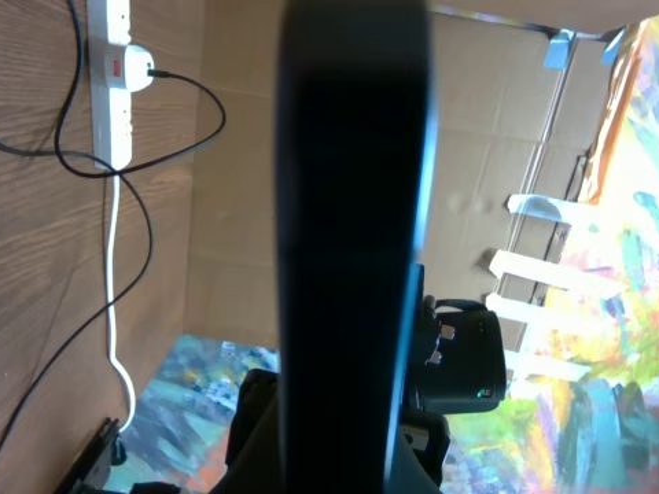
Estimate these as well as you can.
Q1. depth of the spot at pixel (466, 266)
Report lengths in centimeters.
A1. 106.6 centimeters

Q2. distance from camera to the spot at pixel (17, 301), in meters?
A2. 0.434 meters

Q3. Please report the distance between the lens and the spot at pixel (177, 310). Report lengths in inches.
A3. 40.7 inches

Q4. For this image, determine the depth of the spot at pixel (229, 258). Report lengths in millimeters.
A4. 1061 millimeters

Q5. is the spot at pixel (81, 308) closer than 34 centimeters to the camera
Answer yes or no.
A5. No

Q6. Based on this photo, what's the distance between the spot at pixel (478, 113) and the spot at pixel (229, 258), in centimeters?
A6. 64.5 centimeters

